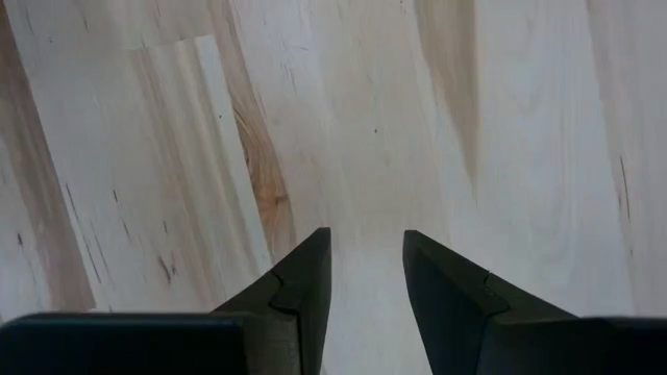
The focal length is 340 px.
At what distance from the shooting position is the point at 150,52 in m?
0.155

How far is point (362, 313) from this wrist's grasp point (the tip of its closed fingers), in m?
0.073

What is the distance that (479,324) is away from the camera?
61mm

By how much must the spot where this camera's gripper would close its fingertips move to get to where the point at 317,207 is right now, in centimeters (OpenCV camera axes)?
(-1.9, -1.1, 5.4)

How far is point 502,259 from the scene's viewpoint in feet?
0.556

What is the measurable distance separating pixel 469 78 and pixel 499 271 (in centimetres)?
9.7

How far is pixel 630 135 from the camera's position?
0.547 feet

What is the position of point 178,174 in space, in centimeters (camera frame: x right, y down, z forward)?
(-7.4, -0.7, 16.0)

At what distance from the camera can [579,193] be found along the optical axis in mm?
168

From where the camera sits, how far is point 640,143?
0.167m

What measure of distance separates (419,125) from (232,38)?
9.7cm

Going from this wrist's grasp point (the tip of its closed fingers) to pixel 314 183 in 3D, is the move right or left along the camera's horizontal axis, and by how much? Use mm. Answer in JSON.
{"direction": "left", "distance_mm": 20}

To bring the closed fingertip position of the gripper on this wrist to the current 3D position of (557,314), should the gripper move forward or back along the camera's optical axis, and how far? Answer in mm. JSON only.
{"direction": "back", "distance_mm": 50}

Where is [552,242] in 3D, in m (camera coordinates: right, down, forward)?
(0.110, 0.026, 0.170)

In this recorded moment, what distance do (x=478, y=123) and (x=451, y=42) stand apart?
41 mm

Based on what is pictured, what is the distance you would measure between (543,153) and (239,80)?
0.152 metres

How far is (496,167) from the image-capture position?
166mm

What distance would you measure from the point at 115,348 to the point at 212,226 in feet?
0.430

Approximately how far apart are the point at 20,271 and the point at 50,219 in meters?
0.029

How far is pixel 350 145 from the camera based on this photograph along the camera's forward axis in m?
0.162

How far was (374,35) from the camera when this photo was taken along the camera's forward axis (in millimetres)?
158

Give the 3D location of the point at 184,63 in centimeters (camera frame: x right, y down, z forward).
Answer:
(-7.0, -5.9, 15.6)
